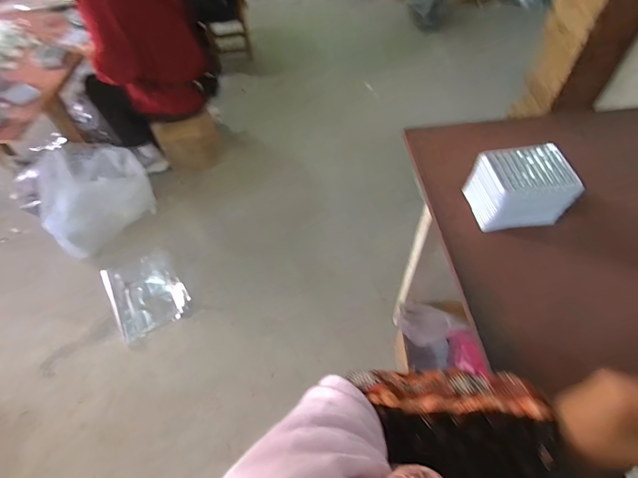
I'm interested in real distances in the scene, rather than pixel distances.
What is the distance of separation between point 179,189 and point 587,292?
6.046 ft

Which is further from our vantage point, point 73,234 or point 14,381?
point 73,234

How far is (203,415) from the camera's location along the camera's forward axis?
1.144 meters

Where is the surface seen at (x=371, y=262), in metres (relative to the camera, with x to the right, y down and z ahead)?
(0.205, 0.092, 1.409)

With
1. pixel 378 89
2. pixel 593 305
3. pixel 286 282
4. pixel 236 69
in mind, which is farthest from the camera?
pixel 236 69

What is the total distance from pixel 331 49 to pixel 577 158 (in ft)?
4.821

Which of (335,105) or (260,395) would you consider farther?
(335,105)

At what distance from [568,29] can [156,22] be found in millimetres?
1492

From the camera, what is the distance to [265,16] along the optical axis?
2.162 meters

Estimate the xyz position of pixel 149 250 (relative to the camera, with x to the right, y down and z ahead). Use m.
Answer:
(-0.722, 0.047, 1.530)

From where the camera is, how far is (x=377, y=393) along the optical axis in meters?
0.345

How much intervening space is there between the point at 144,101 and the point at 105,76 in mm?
173

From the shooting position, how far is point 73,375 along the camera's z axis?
48.02 inches

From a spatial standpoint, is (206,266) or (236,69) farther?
(236,69)

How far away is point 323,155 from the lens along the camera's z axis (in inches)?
90.03

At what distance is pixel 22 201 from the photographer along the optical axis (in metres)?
1.526

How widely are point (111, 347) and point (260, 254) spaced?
2.048ft

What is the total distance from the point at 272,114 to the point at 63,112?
3.392ft

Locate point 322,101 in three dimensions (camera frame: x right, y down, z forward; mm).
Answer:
(19, -835, 2178)

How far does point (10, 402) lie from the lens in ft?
3.812

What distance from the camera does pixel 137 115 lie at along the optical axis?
171.2 centimetres

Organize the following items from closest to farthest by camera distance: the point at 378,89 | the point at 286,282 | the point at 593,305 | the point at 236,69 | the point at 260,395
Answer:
the point at 593,305 < the point at 260,395 < the point at 286,282 < the point at 378,89 < the point at 236,69

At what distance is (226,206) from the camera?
5.866 ft
